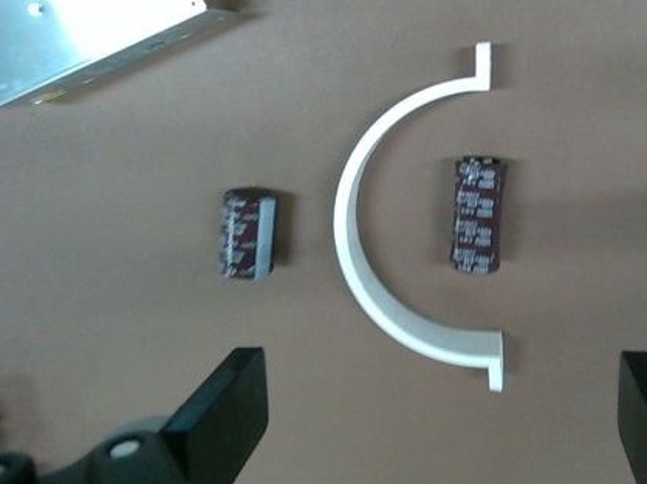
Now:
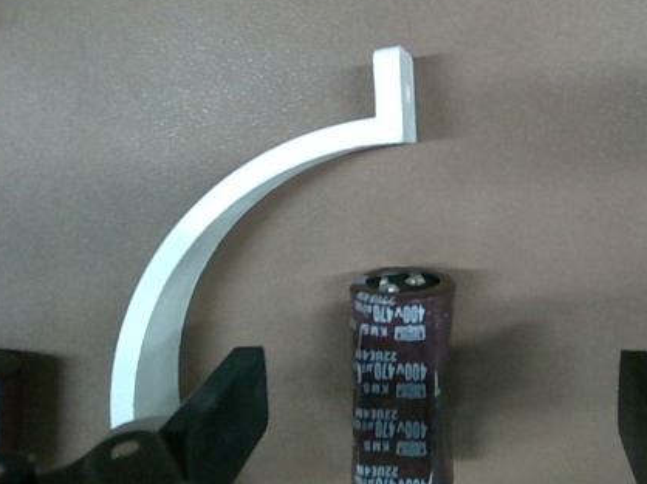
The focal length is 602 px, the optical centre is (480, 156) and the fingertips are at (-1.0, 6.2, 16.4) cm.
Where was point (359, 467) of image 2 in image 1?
[456, 250]
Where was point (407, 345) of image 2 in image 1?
[485, 190]
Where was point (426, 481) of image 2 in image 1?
[489, 258]
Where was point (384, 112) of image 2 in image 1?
[481, 75]
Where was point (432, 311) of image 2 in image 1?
[498, 174]
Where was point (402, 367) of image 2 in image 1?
[481, 201]
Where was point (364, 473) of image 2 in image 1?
[458, 253]
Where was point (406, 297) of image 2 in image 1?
[485, 167]
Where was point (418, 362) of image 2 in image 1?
[490, 199]
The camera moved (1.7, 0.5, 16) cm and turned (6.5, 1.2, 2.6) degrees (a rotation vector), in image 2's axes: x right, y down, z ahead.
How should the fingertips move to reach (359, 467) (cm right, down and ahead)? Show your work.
Same point in image 1: (456, 250)
Lens distortion: small
With the camera's turn undone = (456, 250) rotated by (-6.5, -1.2, -2.6) degrees = (449, 323)
Shift in y = 323 - 467 = -144 px
Pixels from centre = 323 - 156 = 167 px
Depth = (focal length * move down - pixels from centre * move ahead) / shift = (602 * 0.5 - 167 * 16) / (-144) = (301 - 2672) / (-144) = -2371 / (-144) = 16.5 cm
Right of the camera = (x - centre x) * depth / focal length = (359 - 480) * 16.5 / 602 = -3.3 cm
Down from the camera = (y - centre y) * depth / focal length = (467 - 156) * 16.5 / 602 = 8.5 cm
Offset = (right, down, depth) - fingertips = (-3.3, 8.5, 16.5) - (-1.0, 6.2, 16.4) = (-2.3, 2.3, 0.1) cm
Between the fingers? no
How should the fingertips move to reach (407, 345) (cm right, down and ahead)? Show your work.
Same point in image 1: (485, 190)
Lens distortion: small
With the camera's turn undone = (485, 190) rotated by (-6.5, -1.2, -2.6) degrees = (475, 259)
Shift in y = 259 - 345 = -86 px
Pixels from centre = 259 - 156 = 103 px
Depth = (focal length * move down - pixels from centre * move ahead) / shift = (602 * 0.5 - 103 * 16) / (-86) = (301 - 1648) / (-86) = -1347 / (-86) = 15.7 cm
Right of the camera = (x - centre x) * depth / focal length = (407 - 480) * 15.7 / 602 = -1.9 cm
Down from the camera = (y - centre y) * depth / focal length = (345 - 156) * 15.7 / 602 = 4.9 cm
Offset = (right, down, depth) - fingertips = (-1.9, 4.9, 15.7) - (-1.0, 6.2, 16.4) = (-0.9, -1.3, -0.7) cm
Between the fingers? maybe
